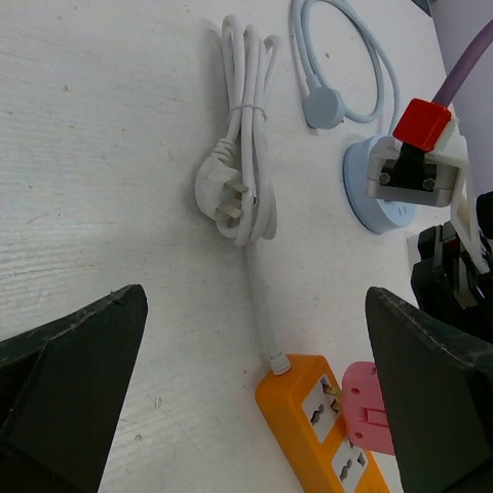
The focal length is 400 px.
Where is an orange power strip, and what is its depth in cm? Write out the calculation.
Position in the image: (298, 405)
Edge pixels: (283, 451), (343, 421)
Span in the image = sqrt((343 - 283)**2 + (451 - 421)**2) = 67 px
Real span ~ 4.7 cm
Depth = focal length * real span / span in the image = 400 * 4.7 / 67 = 28.1 cm
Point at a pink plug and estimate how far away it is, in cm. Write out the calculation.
Position in the image: (364, 410)
Edge pixels: (353, 363), (372, 450)
Span in the image = sqrt((372 - 353)**2 + (450 - 363)**2) = 89 px
Real span ~ 6.3 cm
Depth = focal length * real span / span in the image = 400 * 6.3 / 89 = 28.3 cm
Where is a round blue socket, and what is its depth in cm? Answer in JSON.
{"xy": [380, 216], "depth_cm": 39.7}
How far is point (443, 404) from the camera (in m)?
0.083
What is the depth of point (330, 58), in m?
0.433
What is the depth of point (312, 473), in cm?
27.1
